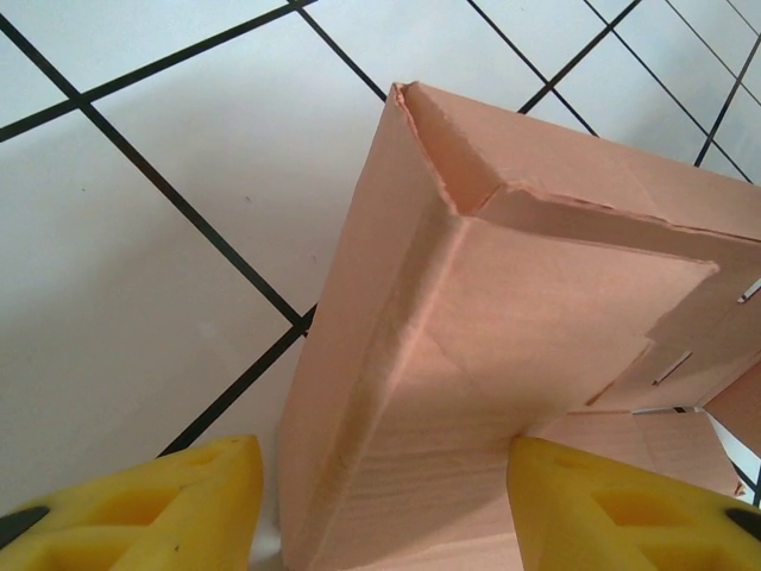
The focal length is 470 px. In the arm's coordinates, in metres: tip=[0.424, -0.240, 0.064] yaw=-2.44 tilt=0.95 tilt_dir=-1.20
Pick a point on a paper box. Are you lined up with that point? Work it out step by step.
Paper box: pixel (532, 270)
Where the gripper would land if lowered straight down: (385, 459)
Gap right in the image ≈ 0.002 m
Gap up in the image ≈ 0.021 m
Image right, in the arm's axes = (cos(yaw), sin(yaw)) = (cos(-2.44), sin(-2.44)) = (-0.764, -0.645)
Image up, in the arm's axes = (-sin(yaw), cos(yaw)) = (0.645, -0.764)
Move = gap right × image right + gap up × image up = 0.002 × (-0.764, -0.645) + 0.021 × (0.645, -0.764) = (0.012, -0.017) m
Target = tip + move = (0.424, -0.240) + (0.012, -0.017) = (0.436, -0.257) m
Distance to move = √(0.012² + (-0.017)²) = 0.021 m
Lined up (within 0.02 m)? 0.021 ≥ 0.02, so no
